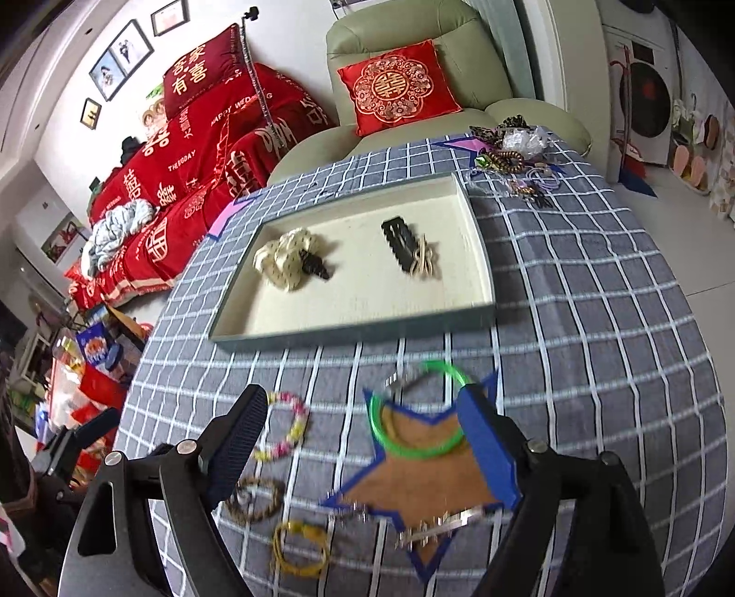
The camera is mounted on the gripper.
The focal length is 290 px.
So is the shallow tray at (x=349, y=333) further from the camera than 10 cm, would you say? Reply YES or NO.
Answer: YES.
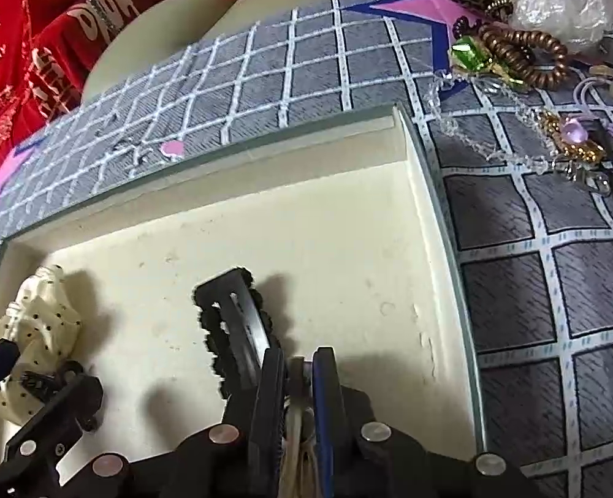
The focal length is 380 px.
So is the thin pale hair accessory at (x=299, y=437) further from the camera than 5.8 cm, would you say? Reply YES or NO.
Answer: YES.
